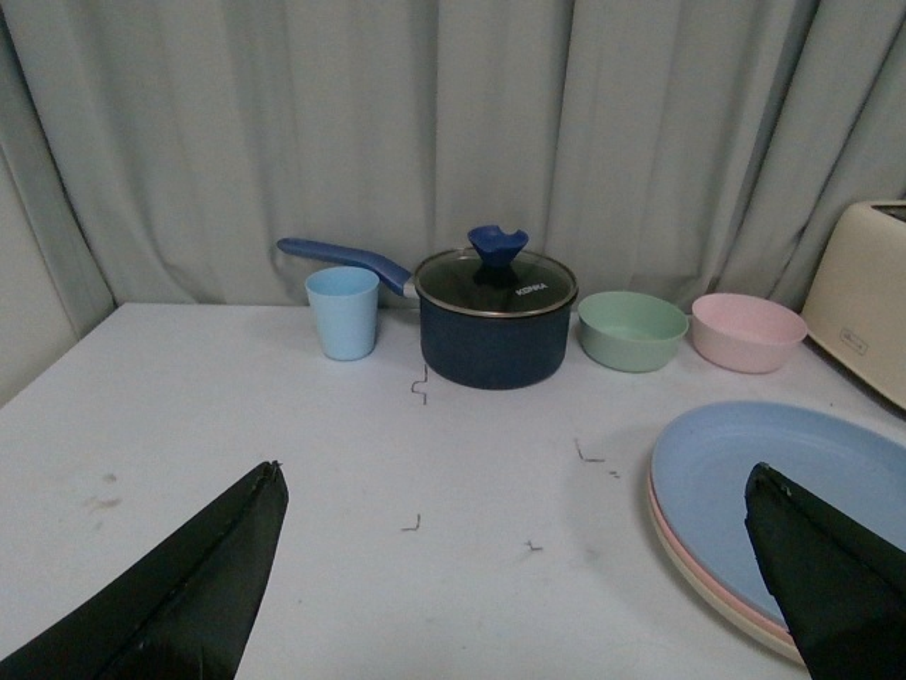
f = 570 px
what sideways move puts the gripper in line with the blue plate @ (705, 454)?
right by 8.0 inches

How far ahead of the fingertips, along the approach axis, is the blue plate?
11.2 inches

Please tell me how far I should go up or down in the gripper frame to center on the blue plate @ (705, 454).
down by 9.5 inches

